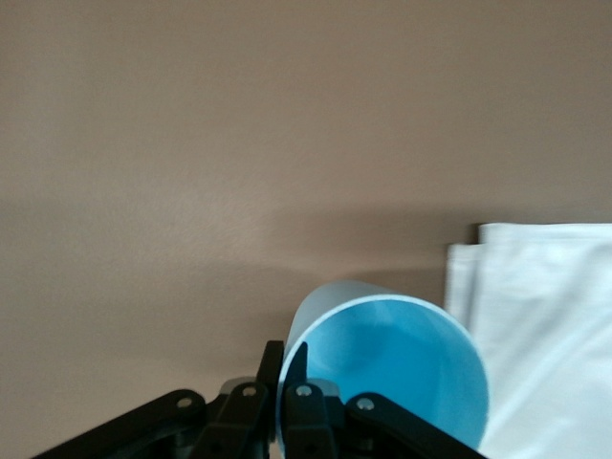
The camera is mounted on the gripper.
Seen from the camera, point (183, 221) lies at a depth of 25.2 cm.
The z-distance from the camera to point (472, 197) is 24.3 cm.
The picture puts point (272, 307) at a depth of 25.1 cm.
The estimated depth of point (107, 205) from the camera is 25.4 cm.
As the crow flies, point (487, 445) to point (107, 205) is 30.4 cm.
